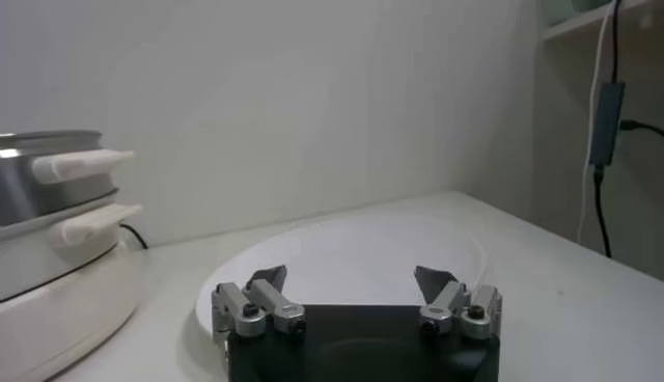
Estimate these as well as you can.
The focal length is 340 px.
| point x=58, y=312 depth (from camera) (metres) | 0.312 |
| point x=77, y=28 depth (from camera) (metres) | 0.608 |
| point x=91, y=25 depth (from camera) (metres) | 0.608 |
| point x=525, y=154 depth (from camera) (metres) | 0.750 |
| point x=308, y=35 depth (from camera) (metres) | 0.643 |
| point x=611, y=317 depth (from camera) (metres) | 0.269 |
